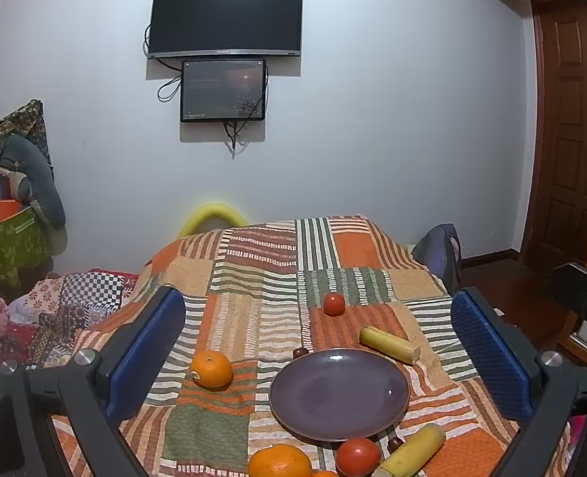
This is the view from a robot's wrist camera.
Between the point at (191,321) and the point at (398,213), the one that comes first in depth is the point at (191,321).
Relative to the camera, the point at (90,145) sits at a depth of 1.33 metres.
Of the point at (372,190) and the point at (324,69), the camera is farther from the point at (372,190).
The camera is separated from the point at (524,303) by 1.56 metres.
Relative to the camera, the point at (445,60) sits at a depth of 1.49 metres.
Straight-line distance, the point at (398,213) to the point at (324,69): 0.89 metres.
